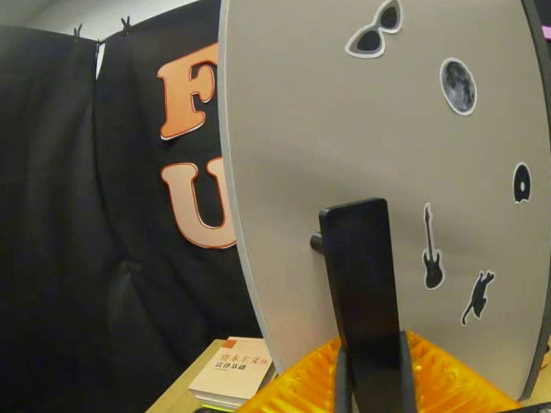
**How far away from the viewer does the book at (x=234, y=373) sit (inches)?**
25.4in

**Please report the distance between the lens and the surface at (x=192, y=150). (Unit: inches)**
36.5in

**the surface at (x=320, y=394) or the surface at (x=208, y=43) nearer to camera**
The surface at (x=320, y=394)

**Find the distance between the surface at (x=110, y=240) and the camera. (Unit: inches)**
41.6in

